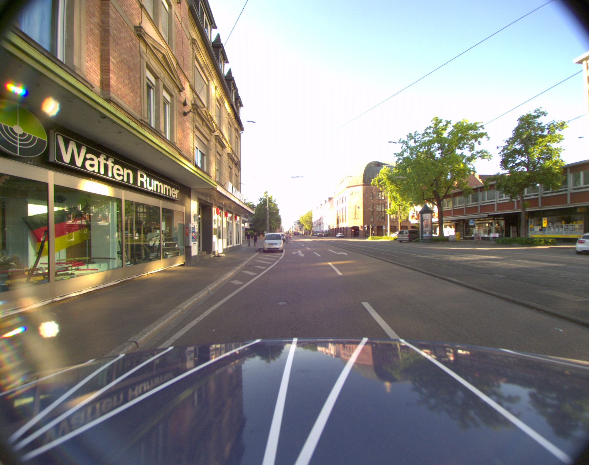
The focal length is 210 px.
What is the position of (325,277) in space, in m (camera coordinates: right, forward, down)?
(1.09, 7.46, 1.54)

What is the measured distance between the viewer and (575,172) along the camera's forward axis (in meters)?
20.5

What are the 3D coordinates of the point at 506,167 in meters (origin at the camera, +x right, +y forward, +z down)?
(21.19, 20.78, -6.74)

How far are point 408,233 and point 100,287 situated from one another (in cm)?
3389

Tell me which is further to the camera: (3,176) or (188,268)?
(188,268)

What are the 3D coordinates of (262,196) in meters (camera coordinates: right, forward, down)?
(-10.40, 65.23, -12.16)

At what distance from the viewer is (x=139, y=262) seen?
25.2 ft

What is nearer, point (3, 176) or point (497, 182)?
point (3, 176)

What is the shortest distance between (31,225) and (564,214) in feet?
129

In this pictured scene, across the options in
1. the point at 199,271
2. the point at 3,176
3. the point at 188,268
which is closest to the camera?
the point at 3,176

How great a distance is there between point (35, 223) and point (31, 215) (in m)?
0.17

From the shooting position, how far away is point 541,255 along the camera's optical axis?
1381 centimetres

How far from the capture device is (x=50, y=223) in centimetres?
474

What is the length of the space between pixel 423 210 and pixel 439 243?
15.7ft

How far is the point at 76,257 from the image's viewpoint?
17.8 ft

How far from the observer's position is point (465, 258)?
37.7 feet

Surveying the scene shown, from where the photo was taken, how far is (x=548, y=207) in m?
22.5

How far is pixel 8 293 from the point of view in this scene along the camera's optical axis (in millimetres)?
3682

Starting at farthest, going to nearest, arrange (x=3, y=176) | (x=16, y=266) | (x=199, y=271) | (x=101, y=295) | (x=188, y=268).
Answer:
(x=188, y=268), (x=199, y=271), (x=101, y=295), (x=16, y=266), (x=3, y=176)

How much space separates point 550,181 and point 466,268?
21184 millimetres

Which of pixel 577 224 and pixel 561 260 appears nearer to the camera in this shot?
pixel 561 260

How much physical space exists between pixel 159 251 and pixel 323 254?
34.3 ft

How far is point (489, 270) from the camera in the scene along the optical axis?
790cm
